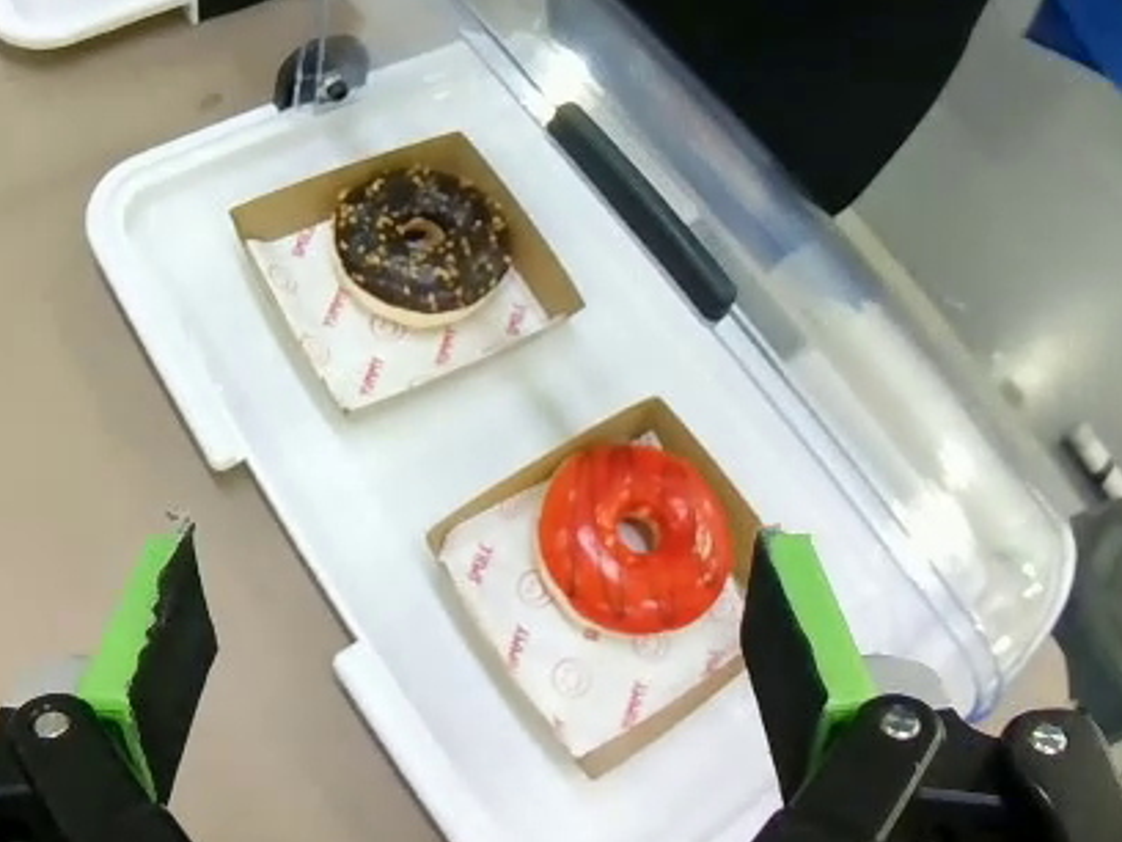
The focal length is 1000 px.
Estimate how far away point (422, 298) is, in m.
0.49
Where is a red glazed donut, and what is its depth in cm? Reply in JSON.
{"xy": [628, 590], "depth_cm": 41.8}
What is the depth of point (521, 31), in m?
0.38
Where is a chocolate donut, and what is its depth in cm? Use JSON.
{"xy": [419, 238], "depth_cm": 52.3}
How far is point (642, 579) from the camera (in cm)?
42.1
